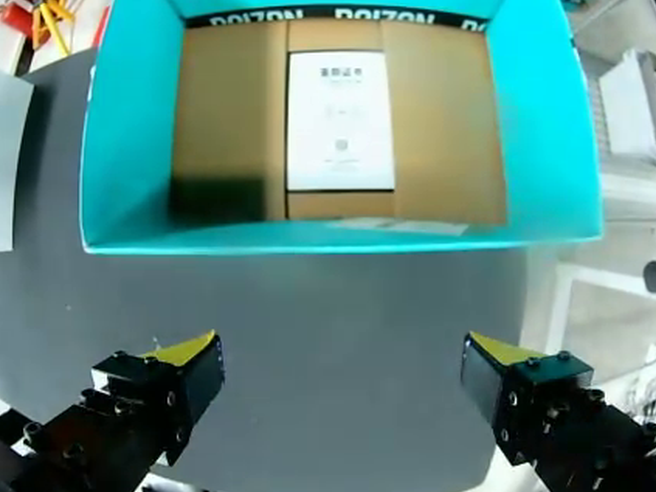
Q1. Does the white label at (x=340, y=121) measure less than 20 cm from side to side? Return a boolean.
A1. true

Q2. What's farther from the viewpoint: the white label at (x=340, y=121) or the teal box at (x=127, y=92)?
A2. the white label

